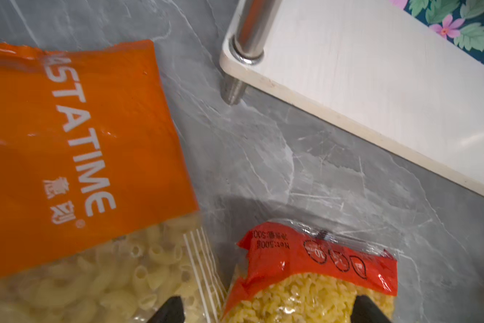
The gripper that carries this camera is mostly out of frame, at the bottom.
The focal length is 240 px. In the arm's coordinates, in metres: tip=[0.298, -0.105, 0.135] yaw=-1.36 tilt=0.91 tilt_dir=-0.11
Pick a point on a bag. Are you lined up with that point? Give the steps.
Bag: pixel (63, 175)
Where the gripper would land if it went straight down: (220, 296)
Gap right in the image: about -0.102 m
Gap up in the image: about 0.066 m
Image right, in the arm's axes = (cos(yaw), sin(yaw)) = (cos(-1.36), sin(-1.36)) = (0.209, -0.978)
Image up, in the arm's axes = (-sin(yaw), cos(yaw)) = (0.978, 0.209)
Move = gap right * image right + gap up * image up = -0.102 * (0.209, -0.978) + 0.066 * (0.978, 0.209) = (0.043, 0.114) m
New position = tip + move = (0.298, -0.105) + (0.043, 0.114) = (0.341, 0.009) m
Distance to move = sqrt(0.043^2 + 0.114^2) = 0.122 m
Lined up (within 0.02 m)? 0.122 >= 0.02, so no
